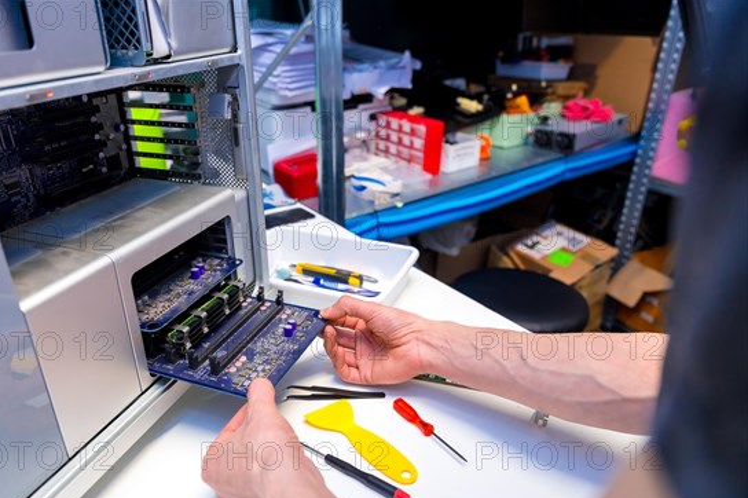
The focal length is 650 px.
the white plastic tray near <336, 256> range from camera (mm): 1065
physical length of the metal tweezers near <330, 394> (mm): 120
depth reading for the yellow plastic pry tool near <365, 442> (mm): 707
